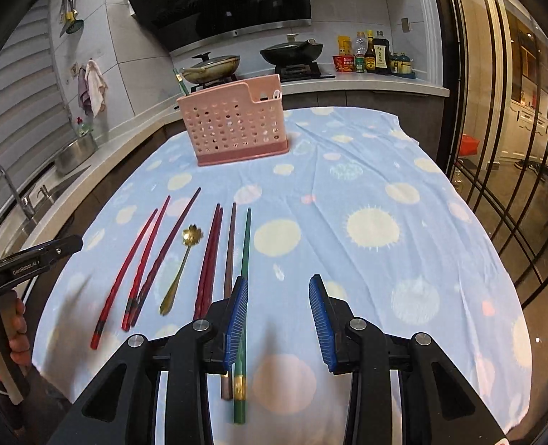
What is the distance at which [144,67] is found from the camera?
0.81m

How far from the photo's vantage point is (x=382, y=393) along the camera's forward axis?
0.139ft

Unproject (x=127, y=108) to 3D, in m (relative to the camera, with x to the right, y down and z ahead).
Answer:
(-0.688, -0.541, 0.776)

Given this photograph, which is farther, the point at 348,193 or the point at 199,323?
the point at 348,193

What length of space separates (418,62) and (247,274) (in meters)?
1.33

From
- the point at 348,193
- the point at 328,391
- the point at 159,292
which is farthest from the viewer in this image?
the point at 348,193

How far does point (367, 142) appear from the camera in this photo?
0.38 metres

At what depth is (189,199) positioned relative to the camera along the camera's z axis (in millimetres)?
332

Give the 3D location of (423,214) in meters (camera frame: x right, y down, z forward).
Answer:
(0.184, -0.011, 0.229)

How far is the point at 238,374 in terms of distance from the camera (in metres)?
0.14

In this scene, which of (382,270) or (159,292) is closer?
(382,270)

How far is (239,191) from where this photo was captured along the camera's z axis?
0.32 m

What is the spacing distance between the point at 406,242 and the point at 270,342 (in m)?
0.17

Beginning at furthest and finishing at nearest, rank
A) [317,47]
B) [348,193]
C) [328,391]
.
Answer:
[317,47] → [348,193] → [328,391]

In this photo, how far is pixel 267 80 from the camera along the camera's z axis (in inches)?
13.88

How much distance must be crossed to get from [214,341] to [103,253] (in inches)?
12.71

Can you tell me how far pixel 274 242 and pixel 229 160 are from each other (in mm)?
233

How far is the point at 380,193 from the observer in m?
0.27

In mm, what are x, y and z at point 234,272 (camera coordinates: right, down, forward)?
(-39, 49, 216)

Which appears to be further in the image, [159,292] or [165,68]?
[165,68]

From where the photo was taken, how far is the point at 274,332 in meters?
0.16

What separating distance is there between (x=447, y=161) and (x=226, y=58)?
1277 mm

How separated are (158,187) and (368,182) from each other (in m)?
0.37
